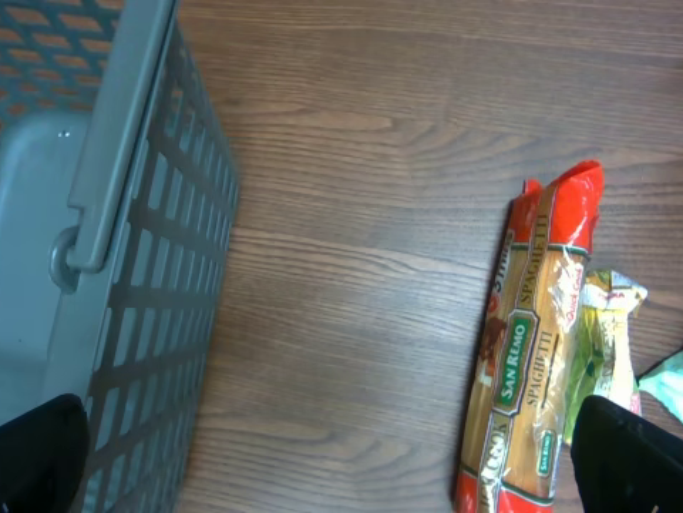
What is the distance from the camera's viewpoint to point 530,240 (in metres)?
0.369

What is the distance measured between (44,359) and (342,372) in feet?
0.893

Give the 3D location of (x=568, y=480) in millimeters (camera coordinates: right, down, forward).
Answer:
(41, 40, 84)

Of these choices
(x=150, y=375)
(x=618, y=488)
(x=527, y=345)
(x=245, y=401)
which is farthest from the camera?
(x=245, y=401)

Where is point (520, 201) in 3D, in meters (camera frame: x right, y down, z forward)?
(0.151, -0.047, 0.399)

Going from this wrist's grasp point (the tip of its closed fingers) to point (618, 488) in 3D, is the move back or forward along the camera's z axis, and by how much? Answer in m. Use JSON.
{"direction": "back", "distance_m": 0.025}

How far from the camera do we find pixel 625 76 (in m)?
0.426

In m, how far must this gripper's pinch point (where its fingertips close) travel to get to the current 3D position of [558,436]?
0.046

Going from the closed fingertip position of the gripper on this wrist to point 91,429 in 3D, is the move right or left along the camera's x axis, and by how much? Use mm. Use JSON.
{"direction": "left", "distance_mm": 39}

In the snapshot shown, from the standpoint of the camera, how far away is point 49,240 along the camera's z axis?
0.425m

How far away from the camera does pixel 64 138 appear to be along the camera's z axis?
441mm

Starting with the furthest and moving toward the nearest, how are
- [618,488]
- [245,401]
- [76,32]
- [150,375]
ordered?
1. [245,401]
2. [76,32]
3. [150,375]
4. [618,488]

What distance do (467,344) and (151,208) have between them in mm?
291

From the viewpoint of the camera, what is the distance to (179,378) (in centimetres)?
31.1

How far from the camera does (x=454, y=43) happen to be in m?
0.438

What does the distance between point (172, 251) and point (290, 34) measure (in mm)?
292

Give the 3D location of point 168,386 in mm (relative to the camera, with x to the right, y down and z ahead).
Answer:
(-109, 82, 285)

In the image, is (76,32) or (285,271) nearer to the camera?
(76,32)

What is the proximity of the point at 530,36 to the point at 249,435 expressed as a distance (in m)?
0.444

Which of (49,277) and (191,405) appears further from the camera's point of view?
(49,277)

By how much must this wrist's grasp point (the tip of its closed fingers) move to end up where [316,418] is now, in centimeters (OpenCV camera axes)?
(-1.7, 10.6, 30.4)

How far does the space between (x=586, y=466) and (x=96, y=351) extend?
15.0 centimetres

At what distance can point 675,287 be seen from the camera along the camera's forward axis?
0.398 metres

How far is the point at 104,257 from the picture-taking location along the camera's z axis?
159mm

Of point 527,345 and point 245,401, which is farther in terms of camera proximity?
point 245,401

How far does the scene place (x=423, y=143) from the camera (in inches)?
16.78

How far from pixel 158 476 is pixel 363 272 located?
0.223 meters
